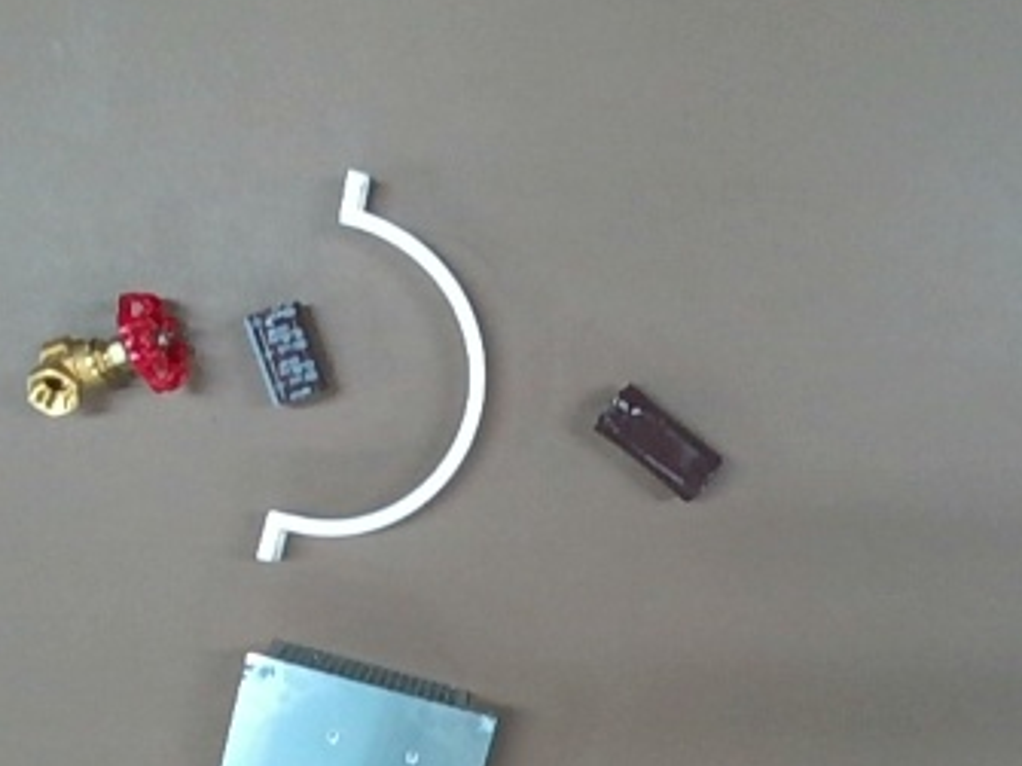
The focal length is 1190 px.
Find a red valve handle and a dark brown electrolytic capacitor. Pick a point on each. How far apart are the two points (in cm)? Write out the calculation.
Red valve handle: at (151, 325), depth ≈ 56.6 cm
Dark brown electrolytic capacitor: at (629, 422), depth ≈ 59.9 cm
Difference in the image plane ≈ 23.7 cm
Depth difference = 59.9 − 56.6 = 3.3 cm
Total distance = √(difference in the image plane² + depth difference²) = √(23.7² + 3.3²) = 23.9 cm
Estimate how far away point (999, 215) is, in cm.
59.1
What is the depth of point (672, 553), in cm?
62.3
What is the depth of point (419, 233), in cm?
59.8
